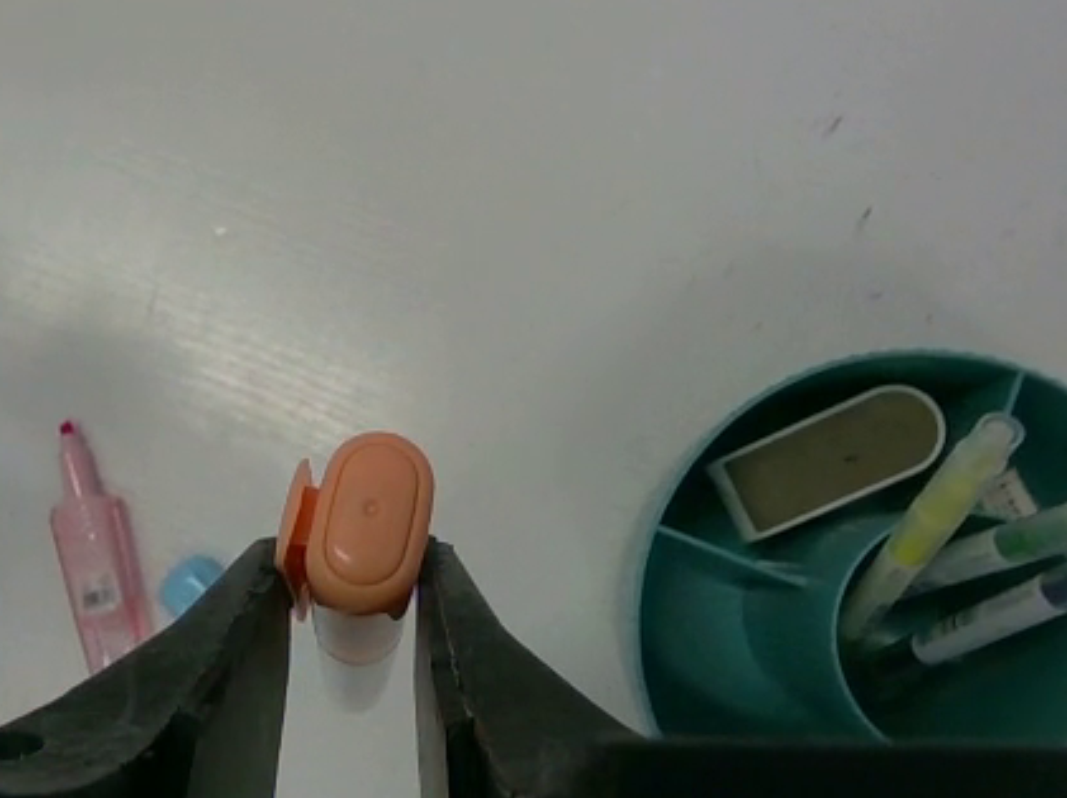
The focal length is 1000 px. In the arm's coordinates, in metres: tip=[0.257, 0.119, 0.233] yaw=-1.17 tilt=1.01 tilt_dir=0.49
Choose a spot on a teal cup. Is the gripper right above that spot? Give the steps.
Teal cup: at (685, 599)
Spot straight below the gripper: (466, 569)
Gap right in the picture: about 0.075 m
Gap up in the picture: about -0.010 m
Picture right, in the arm's axes = (cos(yaw), sin(yaw)) = (cos(-1.17), sin(-1.17)) = (0.390, -0.921)
Picture up, in the arm's axes = (-sin(yaw), cos(yaw)) = (0.921, 0.390)
Move = gap right * picture right + gap up * picture up = 0.075 * (0.390, -0.921) + (-0.010) * (0.921, 0.390) = (0.020, -0.073) m
New position = tip + move = (0.257, 0.119) + (0.020, -0.073) = (0.277, 0.046) m
Distance to move = sqrt(0.020^2 + (-0.073)^2) = 0.076 m
Lined up (within 0.02 m)? 0.076 >= 0.02, so no
